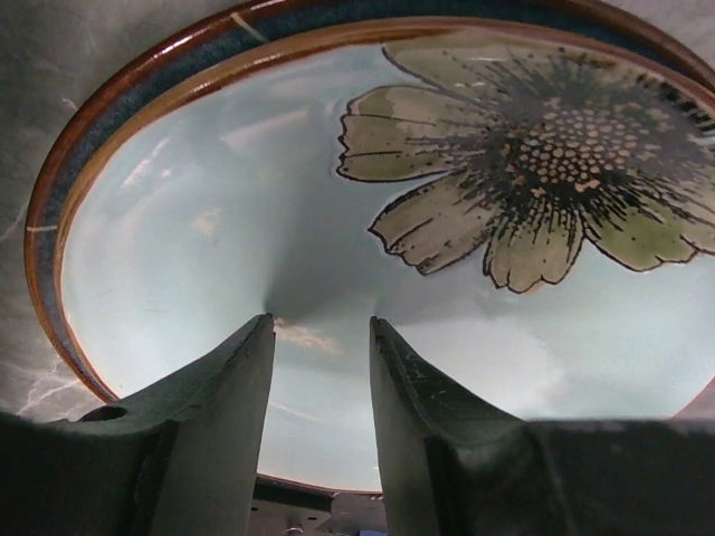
From the camera, how far is point (210,145)? Give it in centimetres. -> 10.2 cm
In terms of distance to the camera, which is greater: point (634,290) or point (705,430)? -> point (634,290)
How far off is point (558,386) from point (177,494)? Give it in centimetres. -> 15.2 cm
